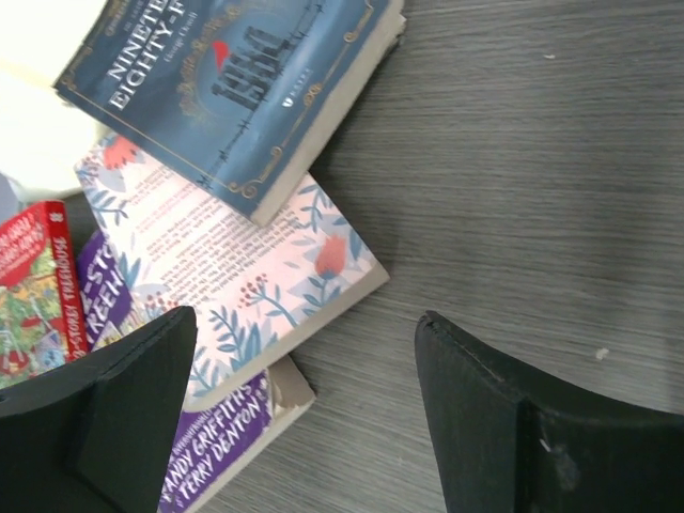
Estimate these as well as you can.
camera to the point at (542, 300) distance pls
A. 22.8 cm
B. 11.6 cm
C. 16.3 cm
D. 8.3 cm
A.
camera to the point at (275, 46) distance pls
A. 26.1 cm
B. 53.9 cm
A.
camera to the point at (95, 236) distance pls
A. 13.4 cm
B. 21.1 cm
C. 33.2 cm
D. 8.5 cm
C.
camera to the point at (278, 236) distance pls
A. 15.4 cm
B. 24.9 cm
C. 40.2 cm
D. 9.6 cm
B.
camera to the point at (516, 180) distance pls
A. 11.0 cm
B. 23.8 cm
B.
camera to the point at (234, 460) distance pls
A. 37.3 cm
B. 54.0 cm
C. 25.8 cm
C.
